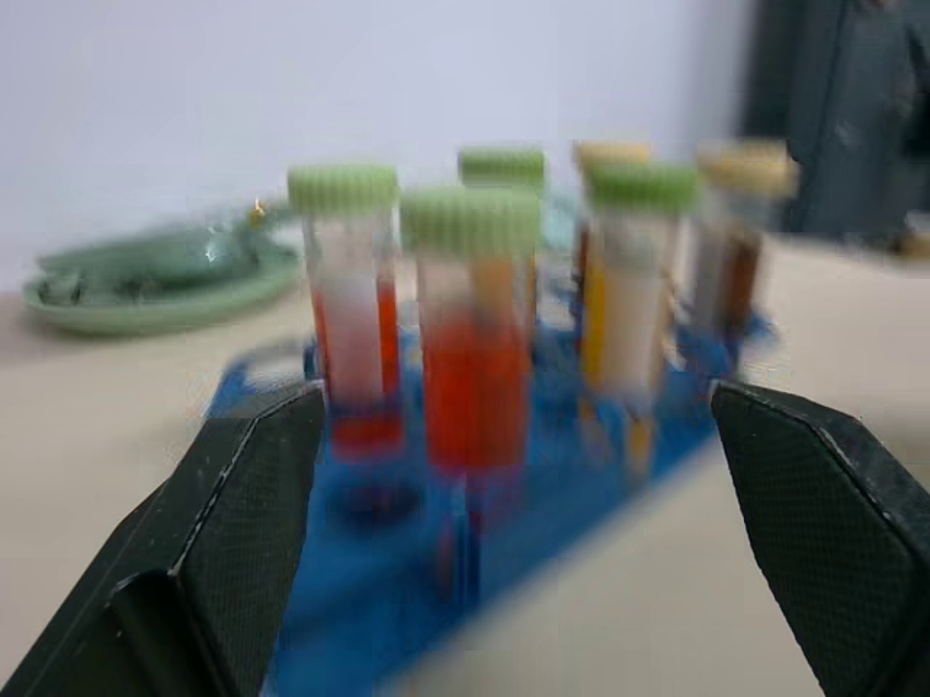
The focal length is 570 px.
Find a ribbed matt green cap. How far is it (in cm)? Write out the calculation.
Pixel: (644, 188)
Edges: (589, 182), (700, 191)
Size in pixels = √((700 − 589)² + (191 − 182)²) = 111 px
True size ≈ 3.5 cm
Depth = focal length × true size ÷ size in pixels = 570 × 3.5 ÷ 111 = 18.0 cm
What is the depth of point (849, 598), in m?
0.066
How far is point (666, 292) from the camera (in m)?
0.196
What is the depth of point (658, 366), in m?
0.208
